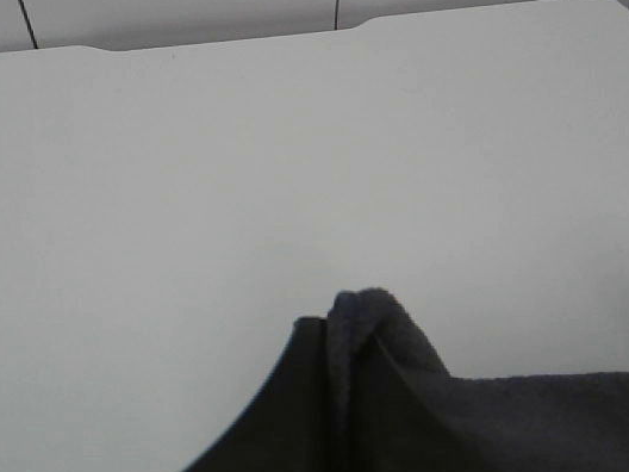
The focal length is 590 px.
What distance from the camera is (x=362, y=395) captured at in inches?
3.48

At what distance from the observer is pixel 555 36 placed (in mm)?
803

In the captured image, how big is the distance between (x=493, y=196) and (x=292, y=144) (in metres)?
0.218

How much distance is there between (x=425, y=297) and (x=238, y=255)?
6.64 inches

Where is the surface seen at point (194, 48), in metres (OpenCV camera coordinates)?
(-0.156, -0.244, 0.760)

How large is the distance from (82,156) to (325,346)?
57.3cm

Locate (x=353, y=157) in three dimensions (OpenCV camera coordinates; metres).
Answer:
(0.041, -0.083, 0.623)

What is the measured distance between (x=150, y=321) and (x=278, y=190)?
0.182 m

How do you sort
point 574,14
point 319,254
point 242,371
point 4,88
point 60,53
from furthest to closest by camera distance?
point 574,14 → point 60,53 → point 4,88 → point 319,254 → point 242,371

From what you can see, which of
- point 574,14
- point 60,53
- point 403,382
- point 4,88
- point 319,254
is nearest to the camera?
point 403,382

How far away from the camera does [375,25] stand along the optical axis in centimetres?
81.3

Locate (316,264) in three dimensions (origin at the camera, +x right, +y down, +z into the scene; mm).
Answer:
(2, 25, 525)

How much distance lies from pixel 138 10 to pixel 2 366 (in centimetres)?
49.7

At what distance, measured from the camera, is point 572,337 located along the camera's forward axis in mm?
480

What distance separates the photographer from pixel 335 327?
0.364ft

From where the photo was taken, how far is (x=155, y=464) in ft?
1.341

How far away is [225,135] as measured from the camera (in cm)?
64.3

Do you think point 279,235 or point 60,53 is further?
point 60,53

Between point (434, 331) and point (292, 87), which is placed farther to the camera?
point (292, 87)

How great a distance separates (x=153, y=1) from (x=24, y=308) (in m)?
0.452

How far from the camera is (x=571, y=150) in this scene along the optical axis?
63.8 cm

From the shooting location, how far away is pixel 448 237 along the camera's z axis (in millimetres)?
549

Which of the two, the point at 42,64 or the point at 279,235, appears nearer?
the point at 279,235
